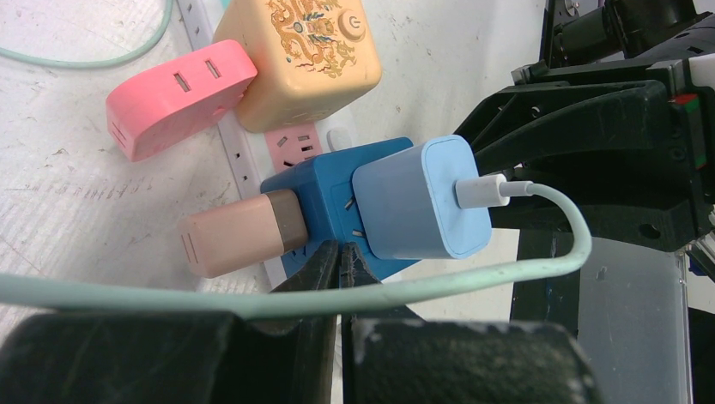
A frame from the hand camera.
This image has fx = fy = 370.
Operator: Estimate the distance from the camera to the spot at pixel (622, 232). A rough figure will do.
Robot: Looks like 16 cm.
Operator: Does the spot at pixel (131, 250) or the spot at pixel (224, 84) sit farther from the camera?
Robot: I'd go with the spot at pixel (131, 250).
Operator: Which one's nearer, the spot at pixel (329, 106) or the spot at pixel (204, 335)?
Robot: Pretty sure it's the spot at pixel (204, 335).
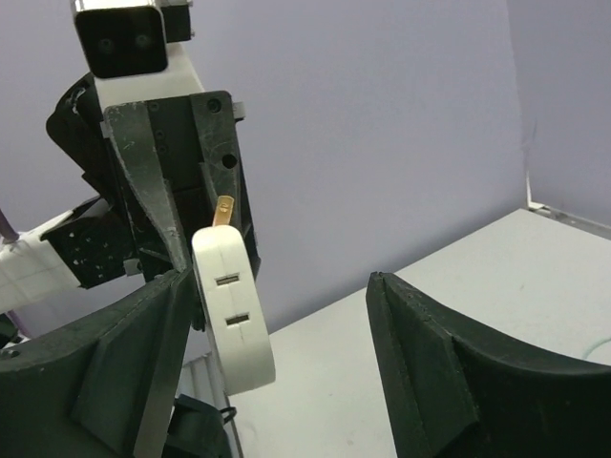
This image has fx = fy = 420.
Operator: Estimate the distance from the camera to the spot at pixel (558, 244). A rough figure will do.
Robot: Looks like 76 cm.
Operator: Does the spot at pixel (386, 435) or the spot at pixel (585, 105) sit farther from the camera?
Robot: I'd go with the spot at pixel (585, 105).
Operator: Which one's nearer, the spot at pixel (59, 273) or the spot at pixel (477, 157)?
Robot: Pretty sure it's the spot at pixel (59, 273).
